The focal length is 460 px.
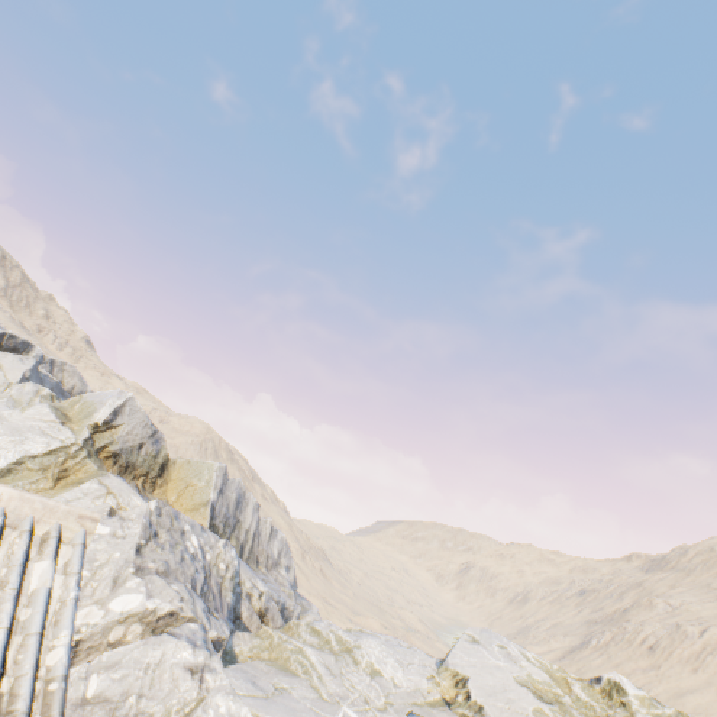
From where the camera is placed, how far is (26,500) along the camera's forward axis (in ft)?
10.4

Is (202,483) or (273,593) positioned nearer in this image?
(273,593)

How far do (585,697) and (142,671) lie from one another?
1346 centimetres

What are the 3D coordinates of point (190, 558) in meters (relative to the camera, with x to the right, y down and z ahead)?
(-5.83, 6.87, 17.13)

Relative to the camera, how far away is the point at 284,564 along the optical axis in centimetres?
3396

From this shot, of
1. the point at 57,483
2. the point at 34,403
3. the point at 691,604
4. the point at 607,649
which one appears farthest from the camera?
the point at 691,604

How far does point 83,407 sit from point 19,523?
24.5 m

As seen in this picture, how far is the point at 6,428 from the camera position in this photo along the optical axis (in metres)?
21.4

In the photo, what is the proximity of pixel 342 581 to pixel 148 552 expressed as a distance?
6674 cm

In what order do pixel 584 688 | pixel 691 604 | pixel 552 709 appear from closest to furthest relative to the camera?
pixel 552 709 → pixel 584 688 → pixel 691 604

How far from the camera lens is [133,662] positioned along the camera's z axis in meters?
11.4

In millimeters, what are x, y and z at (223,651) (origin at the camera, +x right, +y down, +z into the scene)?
(-4715, 10222, 17599)

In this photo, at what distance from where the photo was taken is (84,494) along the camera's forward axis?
788 inches

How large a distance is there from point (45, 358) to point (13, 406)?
632 inches

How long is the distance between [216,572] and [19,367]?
19.5 metres

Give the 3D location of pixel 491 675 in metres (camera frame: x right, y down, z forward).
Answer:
(4.49, 10.45, 16.36)

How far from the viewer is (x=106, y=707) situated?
10597 mm

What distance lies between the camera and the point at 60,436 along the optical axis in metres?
21.8

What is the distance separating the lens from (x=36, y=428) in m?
21.8

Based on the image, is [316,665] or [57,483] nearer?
[316,665]

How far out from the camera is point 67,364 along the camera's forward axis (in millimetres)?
38935

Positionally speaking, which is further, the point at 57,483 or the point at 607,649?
the point at 607,649

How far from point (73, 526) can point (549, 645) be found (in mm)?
98298
